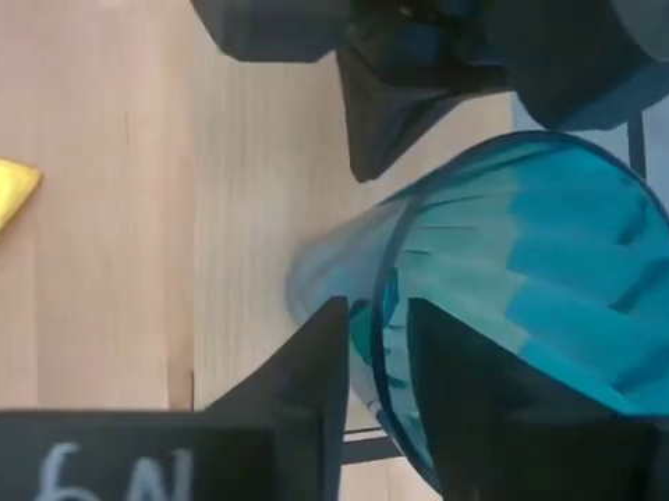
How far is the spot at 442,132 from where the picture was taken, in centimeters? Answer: 28.3 centimeters.
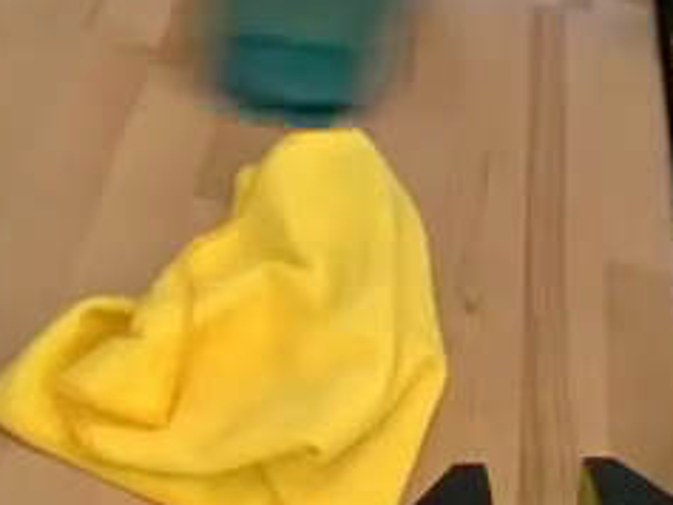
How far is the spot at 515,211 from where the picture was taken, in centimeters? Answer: 55.1 centimeters.
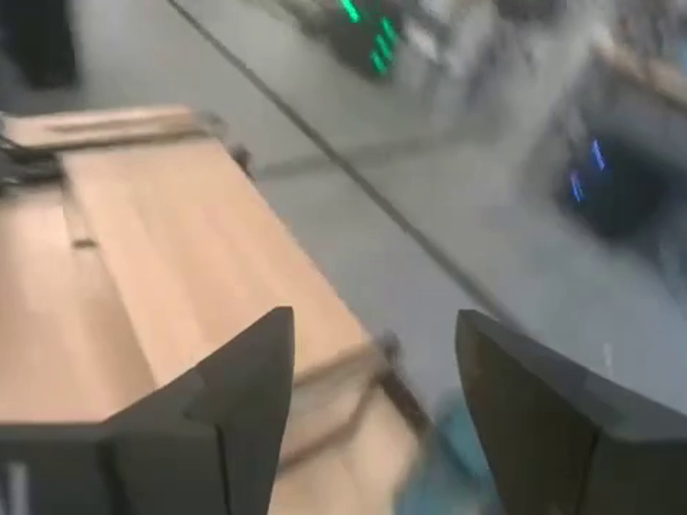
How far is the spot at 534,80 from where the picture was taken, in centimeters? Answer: 353.3 centimeters.
